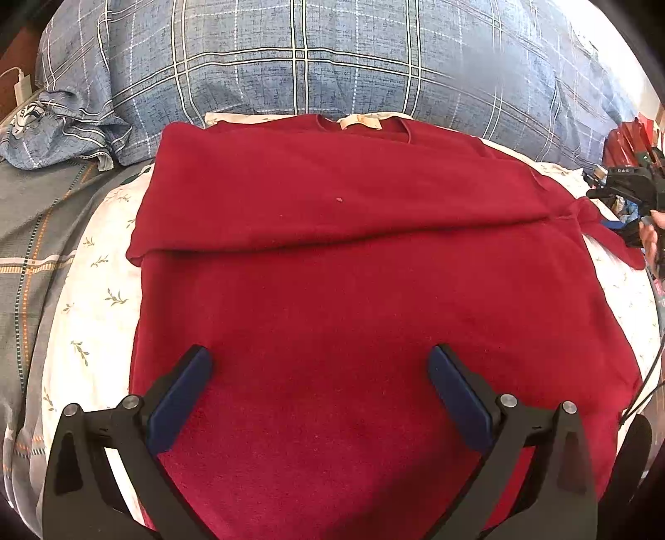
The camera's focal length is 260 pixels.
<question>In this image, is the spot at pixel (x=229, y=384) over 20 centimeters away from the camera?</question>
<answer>No.</answer>
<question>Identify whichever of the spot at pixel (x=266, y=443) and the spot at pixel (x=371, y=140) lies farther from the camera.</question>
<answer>The spot at pixel (x=371, y=140).</answer>
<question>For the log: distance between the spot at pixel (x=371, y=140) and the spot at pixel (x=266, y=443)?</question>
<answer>Around 21.4 centimeters.</answer>
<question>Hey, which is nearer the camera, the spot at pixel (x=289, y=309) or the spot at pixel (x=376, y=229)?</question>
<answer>The spot at pixel (x=289, y=309).</answer>
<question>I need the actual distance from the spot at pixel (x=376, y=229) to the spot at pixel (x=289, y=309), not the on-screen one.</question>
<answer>Around 6.4 centimeters.</answer>
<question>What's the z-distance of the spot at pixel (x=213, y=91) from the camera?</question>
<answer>Around 22.7 centimeters.</answer>
